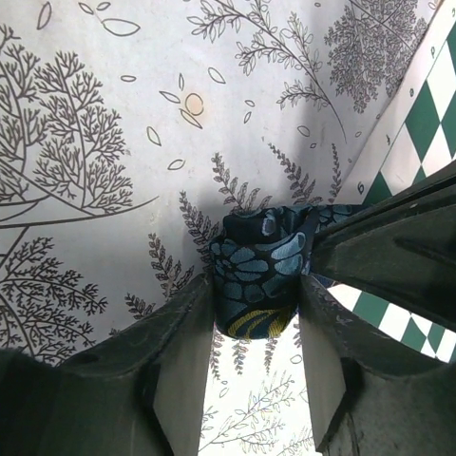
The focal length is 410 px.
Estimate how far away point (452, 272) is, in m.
0.15
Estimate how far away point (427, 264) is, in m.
0.15
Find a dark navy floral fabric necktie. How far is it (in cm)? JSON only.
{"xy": [260, 249], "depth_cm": 13.5}
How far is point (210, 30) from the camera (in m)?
0.14
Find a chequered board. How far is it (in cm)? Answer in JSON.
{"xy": [453, 99], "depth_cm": 28.5}
